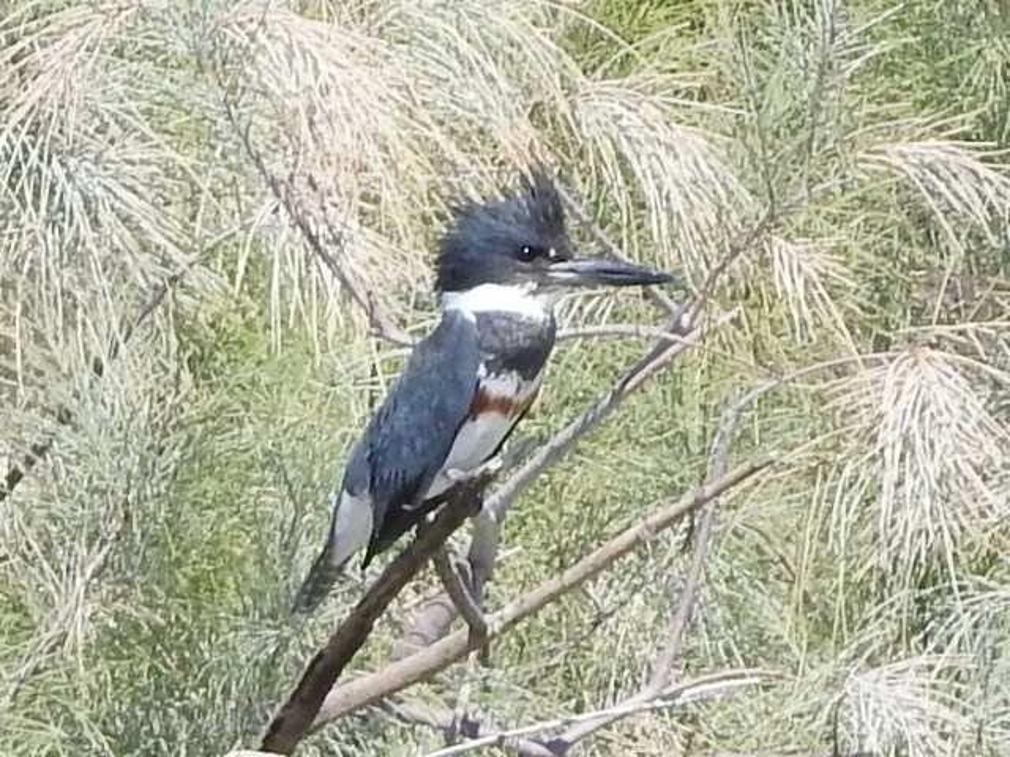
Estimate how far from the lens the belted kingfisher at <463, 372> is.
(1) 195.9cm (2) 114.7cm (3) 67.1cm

(1) 195.9cm

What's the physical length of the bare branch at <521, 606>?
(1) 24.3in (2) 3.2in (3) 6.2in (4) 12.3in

(4) 12.3in

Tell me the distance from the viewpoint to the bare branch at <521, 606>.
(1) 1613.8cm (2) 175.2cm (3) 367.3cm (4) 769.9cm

(2) 175.2cm

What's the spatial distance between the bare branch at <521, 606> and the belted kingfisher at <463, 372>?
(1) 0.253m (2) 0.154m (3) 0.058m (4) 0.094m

(1) 0.253m

